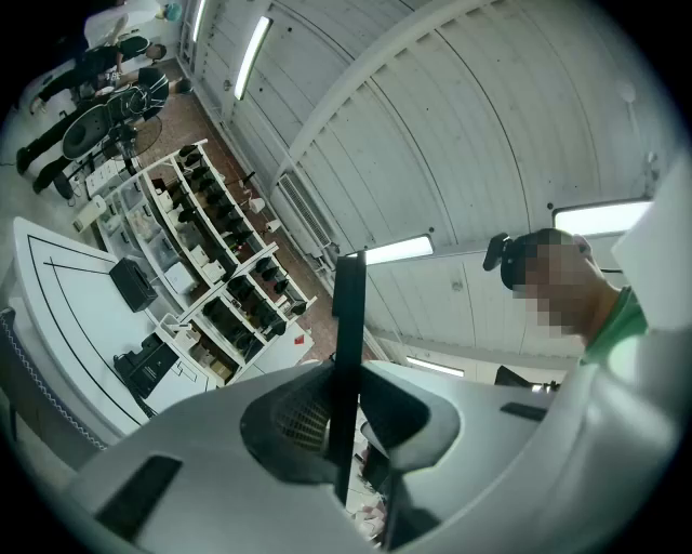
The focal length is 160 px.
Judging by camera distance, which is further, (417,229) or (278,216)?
(278,216)

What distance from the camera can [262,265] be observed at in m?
2.109

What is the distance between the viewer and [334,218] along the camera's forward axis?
8.523 feet

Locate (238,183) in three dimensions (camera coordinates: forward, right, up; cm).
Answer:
(240.0, -195.3, 175.6)

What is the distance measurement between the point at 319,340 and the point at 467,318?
285.0 cm

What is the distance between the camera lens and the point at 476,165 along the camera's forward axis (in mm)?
1020

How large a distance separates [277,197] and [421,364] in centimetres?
432.7

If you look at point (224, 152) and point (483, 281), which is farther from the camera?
point (224, 152)

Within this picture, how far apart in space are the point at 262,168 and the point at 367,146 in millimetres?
2462

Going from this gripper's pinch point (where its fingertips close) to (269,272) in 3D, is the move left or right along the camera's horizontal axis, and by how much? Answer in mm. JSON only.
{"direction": "left", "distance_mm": 1093}

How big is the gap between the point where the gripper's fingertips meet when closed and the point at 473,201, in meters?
1.823

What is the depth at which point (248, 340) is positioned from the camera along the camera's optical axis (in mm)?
1977

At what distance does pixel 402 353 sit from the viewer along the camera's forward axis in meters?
4.048

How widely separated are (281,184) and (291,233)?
3.161 ft

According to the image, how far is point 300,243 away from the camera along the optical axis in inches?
123.06

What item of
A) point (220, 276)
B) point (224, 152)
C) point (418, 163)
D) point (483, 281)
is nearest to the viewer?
point (418, 163)

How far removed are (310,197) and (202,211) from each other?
1.678m

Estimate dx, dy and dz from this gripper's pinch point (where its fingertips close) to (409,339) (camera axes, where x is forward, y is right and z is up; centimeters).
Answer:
(327.3, 138.0, -125.2)

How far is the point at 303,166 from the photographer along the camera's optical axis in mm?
2237

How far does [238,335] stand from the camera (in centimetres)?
193.9

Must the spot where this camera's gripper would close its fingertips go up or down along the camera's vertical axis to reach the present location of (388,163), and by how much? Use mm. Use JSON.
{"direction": "up", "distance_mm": 1305}

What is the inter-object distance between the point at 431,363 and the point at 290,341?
108.56 inches

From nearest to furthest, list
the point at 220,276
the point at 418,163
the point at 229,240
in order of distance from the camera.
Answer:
the point at 418,163 < the point at 220,276 < the point at 229,240

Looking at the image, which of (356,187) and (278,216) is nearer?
(356,187)

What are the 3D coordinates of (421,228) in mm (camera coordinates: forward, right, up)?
(1786, 879, 606)

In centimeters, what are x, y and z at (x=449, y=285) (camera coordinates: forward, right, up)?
(199.2, 138.0, -6.5)

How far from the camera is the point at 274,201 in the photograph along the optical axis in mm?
2758
